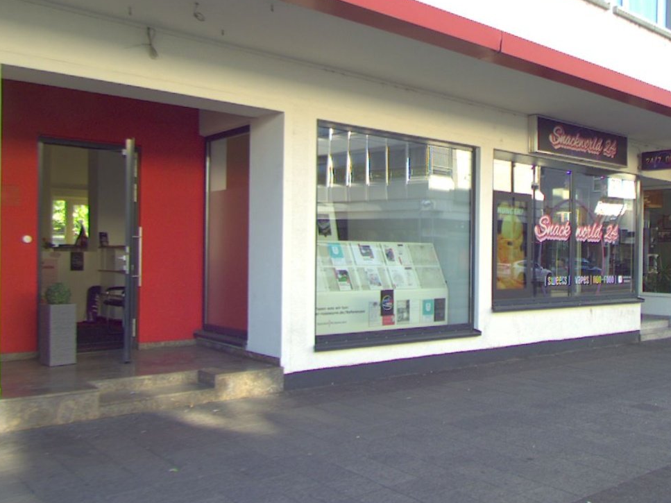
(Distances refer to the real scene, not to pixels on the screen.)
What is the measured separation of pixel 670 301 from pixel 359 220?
6.47 metres

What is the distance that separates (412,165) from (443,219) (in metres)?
0.98

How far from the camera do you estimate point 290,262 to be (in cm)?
718

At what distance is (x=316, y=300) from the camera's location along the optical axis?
7.34 m

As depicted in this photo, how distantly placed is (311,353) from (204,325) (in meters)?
1.95

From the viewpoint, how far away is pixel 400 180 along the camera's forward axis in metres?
10.3

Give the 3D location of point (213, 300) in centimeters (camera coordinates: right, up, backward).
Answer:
(-154, -60, -880)

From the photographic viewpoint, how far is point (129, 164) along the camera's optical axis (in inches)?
284

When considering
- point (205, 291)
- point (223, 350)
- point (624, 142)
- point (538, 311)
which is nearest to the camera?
point (223, 350)

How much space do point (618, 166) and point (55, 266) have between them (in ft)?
30.2

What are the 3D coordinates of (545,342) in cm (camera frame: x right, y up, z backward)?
(306, -127, -983)

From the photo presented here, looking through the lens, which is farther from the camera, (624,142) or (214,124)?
(624,142)

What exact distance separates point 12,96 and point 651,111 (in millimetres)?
8171

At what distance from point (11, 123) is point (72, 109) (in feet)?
2.15

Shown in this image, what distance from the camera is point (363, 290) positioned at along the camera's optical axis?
8.35 m

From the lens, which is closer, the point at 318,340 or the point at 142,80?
the point at 142,80

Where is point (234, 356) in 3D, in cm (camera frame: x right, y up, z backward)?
(-108, -110, -751)

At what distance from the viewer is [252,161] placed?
760 centimetres

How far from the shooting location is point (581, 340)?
10355 mm

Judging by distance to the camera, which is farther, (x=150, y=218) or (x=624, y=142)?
(x=624, y=142)

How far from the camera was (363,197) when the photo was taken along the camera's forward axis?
35.9ft

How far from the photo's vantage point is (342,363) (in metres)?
7.55

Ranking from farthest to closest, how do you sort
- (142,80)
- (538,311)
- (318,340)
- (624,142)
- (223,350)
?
(624,142) → (538,311) → (223,350) → (318,340) → (142,80)
